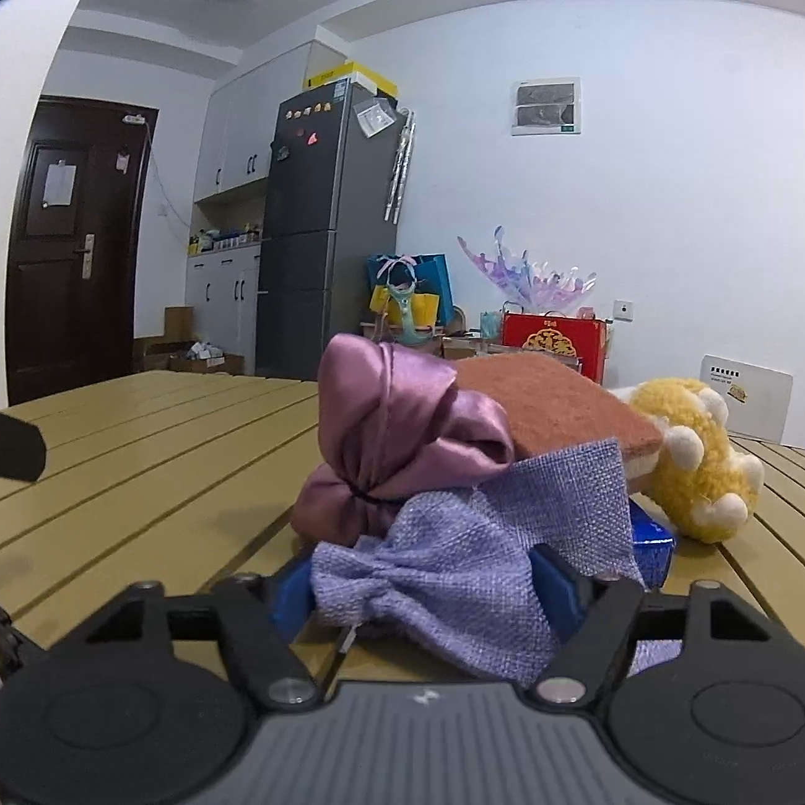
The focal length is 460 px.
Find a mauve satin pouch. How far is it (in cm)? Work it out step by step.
Pixel: (400, 431)
Edge pixels: (318, 435), (504, 469)
Apparent size = sqrt((504 - 318)^2 + (469 - 435)^2) = 189 px
Real size: about 6.8 cm
Depth = focal length * real size / apparent size = 460 * 6.8 / 189 = 16.6 cm
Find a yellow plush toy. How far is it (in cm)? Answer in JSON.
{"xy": [703, 485], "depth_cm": 20.2}
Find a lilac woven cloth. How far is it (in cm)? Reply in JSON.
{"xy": [449, 577], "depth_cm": 12.3}
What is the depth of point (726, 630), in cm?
7.2
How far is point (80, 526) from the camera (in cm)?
18.4
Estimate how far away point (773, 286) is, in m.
1.471
